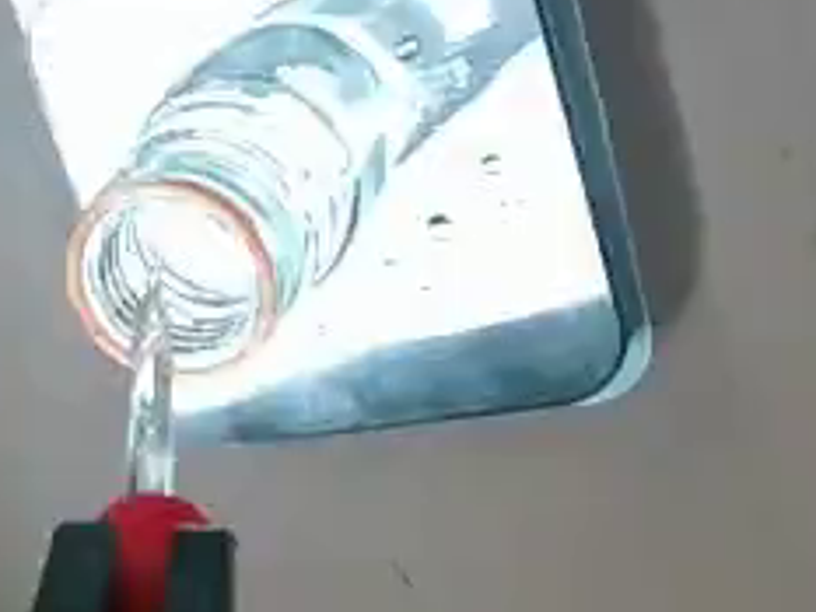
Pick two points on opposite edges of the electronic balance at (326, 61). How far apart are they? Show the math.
Physical span ~ 13.9 cm
Edge pixels: (54, 129), (574, 1)
Span in the image = sqrt((574 - 54)**2 + (129 - 1)**2) = 536 px
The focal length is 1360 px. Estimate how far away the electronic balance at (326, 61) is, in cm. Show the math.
Depth = focal length * physical span / span in the image = 1360 * 13.9 / 536 = 35.3 cm
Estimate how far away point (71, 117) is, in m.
0.363
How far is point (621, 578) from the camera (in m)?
0.404
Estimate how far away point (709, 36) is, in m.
0.343
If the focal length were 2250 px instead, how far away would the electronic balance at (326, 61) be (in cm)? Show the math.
Depth = focal length * physical span / span in the image = 2250 * 13.9 / 536 = 58.3 cm
